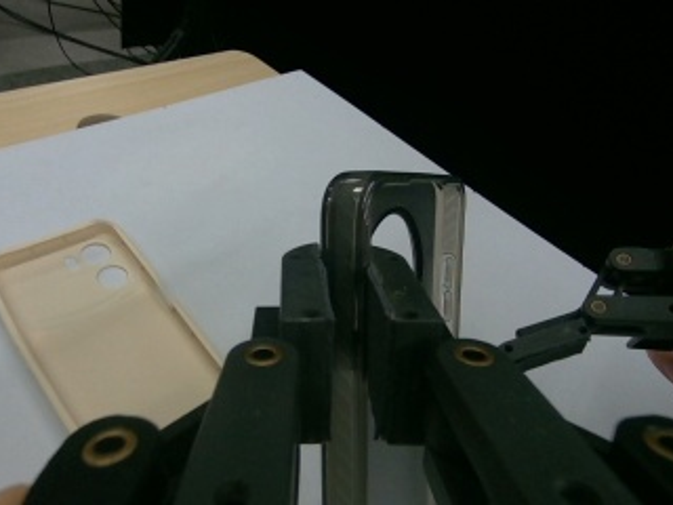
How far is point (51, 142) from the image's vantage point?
0.332 m

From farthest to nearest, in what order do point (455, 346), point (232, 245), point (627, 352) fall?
point (627, 352) > point (232, 245) > point (455, 346)

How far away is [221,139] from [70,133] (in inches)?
4.82

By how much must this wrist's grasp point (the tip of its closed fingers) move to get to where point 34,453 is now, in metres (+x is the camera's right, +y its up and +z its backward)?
(-0.140, -0.085, -0.085)

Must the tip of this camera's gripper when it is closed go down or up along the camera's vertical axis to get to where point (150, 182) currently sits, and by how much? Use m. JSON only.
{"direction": "up", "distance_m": 0.062}

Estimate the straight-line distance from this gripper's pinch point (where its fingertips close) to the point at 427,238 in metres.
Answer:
0.028

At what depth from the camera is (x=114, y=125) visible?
0.370 m

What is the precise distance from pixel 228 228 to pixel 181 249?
41 mm

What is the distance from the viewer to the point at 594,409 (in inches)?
13.38

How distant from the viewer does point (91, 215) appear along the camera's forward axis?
29.9cm

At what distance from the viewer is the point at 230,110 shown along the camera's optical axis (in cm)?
44.0

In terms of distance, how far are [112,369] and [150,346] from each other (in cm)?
2.3

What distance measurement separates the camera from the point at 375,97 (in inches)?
43.15

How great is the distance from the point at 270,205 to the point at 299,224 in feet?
0.094

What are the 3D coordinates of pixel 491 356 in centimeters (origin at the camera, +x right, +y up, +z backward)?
(2.4, -1.6, -7.3)

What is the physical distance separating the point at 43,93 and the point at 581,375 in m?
0.515

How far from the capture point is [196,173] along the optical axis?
1.190 ft

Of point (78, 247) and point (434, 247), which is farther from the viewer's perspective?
point (78, 247)

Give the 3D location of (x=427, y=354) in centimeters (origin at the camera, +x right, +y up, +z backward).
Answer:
(1.5, -1.7, -7.8)

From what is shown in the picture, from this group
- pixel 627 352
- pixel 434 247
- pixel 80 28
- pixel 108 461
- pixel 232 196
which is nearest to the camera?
pixel 108 461

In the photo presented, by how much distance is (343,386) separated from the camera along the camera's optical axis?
0.102 metres

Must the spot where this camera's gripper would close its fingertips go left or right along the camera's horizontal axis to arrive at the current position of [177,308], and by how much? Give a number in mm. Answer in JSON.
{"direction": "left", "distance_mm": 97}

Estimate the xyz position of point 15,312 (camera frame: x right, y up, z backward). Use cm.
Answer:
(-17.6, -3.3, -23.6)

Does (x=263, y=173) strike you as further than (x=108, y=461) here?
Yes

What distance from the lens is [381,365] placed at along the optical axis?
0.276 feet

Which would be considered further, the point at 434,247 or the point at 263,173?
the point at 263,173

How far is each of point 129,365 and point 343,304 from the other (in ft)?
0.602
